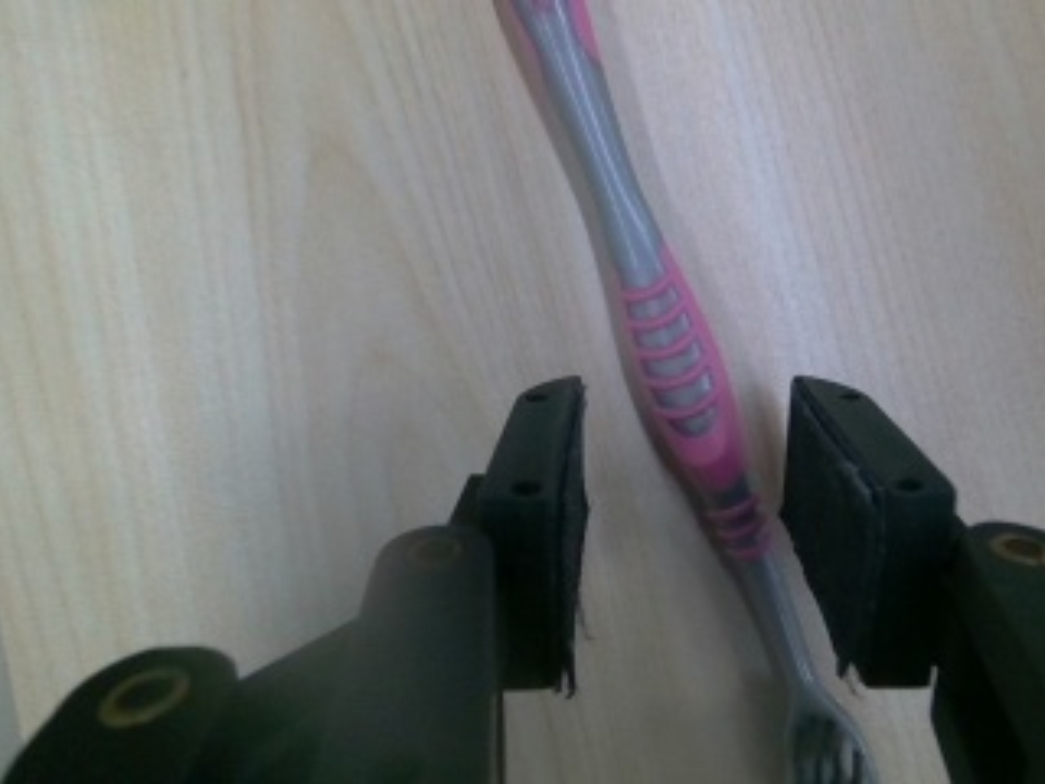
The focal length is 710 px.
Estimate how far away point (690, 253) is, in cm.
12.3
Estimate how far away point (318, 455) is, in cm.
12.0
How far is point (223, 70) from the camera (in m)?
0.123
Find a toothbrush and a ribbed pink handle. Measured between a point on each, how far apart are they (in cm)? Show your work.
Toothbrush: pixel (671, 360), depth: about 11.4 cm
Ribbed pink handle: pixel (697, 429), depth: about 11.2 cm
Difference in the image plane: about 1.2 cm
Depth difference = 11.4 - 11.2 = 0.2 cm
Distance = sqrt(difference in the image plane^2 + depth difference^2) = sqrt(1.2^2 + 0.2^2) = 1.2 cm
